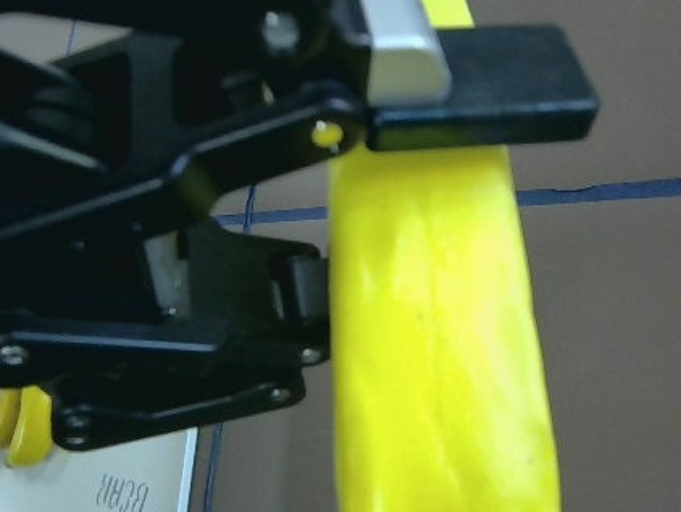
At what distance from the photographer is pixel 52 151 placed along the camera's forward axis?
0.396ft

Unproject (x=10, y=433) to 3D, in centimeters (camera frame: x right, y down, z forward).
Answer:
(-34.4, 18.5, 80.1)

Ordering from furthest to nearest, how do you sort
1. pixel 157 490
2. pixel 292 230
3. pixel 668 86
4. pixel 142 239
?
pixel 157 490
pixel 292 230
pixel 668 86
pixel 142 239

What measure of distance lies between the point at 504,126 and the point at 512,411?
0.048m

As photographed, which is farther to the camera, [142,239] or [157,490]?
[157,490]

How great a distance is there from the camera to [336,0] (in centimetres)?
11.4

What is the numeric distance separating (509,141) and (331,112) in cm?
3.4

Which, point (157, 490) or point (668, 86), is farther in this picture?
point (157, 490)

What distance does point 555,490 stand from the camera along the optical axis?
0.399ft

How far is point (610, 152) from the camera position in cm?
42.7

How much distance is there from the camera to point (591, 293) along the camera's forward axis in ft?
1.381

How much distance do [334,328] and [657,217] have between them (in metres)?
0.320

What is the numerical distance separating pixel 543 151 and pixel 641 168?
65mm

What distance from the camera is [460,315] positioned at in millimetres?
128

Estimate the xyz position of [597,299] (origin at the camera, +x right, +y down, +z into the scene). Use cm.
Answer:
(14.6, 2.5, 41.7)

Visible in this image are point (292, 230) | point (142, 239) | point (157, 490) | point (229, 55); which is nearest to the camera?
point (229, 55)

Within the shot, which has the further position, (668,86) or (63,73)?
(668,86)

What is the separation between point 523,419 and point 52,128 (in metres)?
0.091

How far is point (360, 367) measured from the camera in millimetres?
129

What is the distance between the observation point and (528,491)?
11.9 cm

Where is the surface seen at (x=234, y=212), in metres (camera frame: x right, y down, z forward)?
(-0.093, -0.038, 0.661)

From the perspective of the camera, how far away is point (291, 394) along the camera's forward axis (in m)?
0.194
